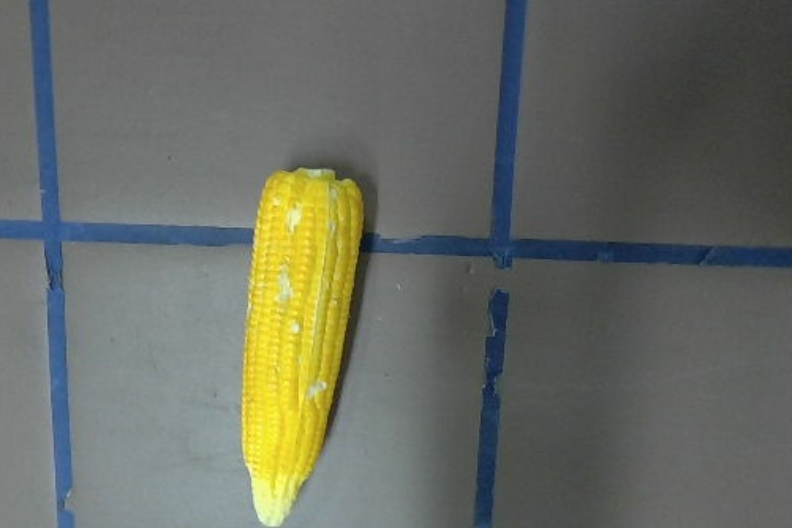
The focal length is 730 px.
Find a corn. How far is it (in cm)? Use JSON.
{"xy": [309, 218], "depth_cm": 33.3}
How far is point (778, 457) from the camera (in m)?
0.39
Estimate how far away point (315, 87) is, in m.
0.36
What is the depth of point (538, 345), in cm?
38.4
